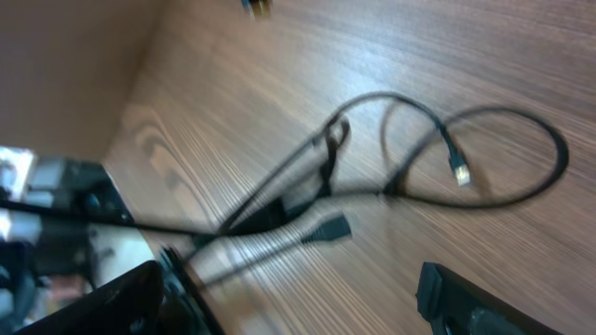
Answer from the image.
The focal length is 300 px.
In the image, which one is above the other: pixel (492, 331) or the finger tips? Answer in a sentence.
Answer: The finger tips appear above pixel (492, 331) in the image.
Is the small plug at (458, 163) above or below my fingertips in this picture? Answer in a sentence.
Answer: In the picture, the small plug at (458, 163) is above the fingertips.
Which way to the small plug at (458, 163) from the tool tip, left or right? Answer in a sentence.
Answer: In this image, the small plug at (458, 163) sits on the gripper's right.
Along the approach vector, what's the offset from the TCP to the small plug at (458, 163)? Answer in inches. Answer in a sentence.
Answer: In the pointing direction, the distance still to close between the jaws and the small plug at (458, 163) is 8.5 inches.
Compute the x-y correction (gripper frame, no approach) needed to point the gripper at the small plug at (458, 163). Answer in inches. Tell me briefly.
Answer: Go 6.7 inches right and 2.2 inches down.
